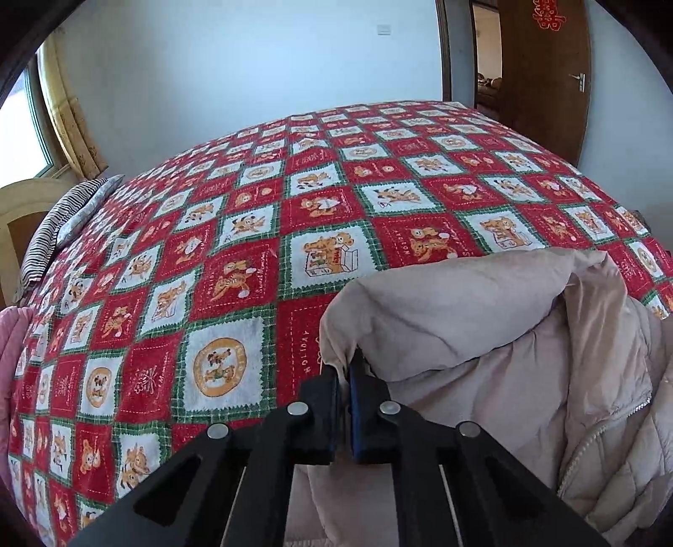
I need to know which is nearer the camera, the surface at (394, 445) or the surface at (528, 128). The surface at (394, 445).
What's the depth of the surface at (493, 139) in this frame? 42.4cm.
whats closer to the camera the surface at (327, 481) or the surface at (215, 408) The surface at (327, 481).
distance from camera to the surface at (245, 390)? 16.7cm.
